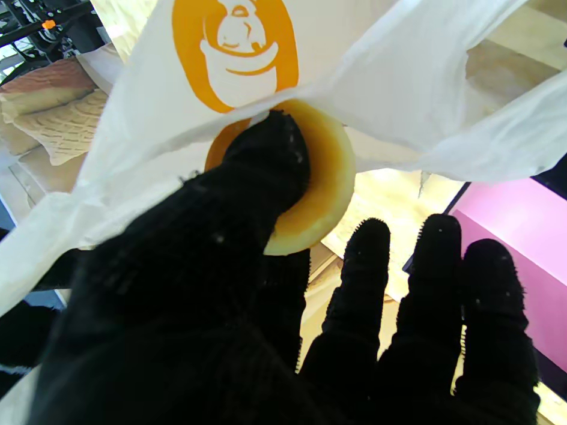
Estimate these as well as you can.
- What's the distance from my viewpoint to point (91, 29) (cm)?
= 93
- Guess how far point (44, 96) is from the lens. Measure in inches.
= 34
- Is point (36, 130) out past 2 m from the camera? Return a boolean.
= false
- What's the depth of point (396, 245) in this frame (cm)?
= 36
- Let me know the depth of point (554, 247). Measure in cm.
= 21
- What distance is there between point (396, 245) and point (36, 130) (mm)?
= 828
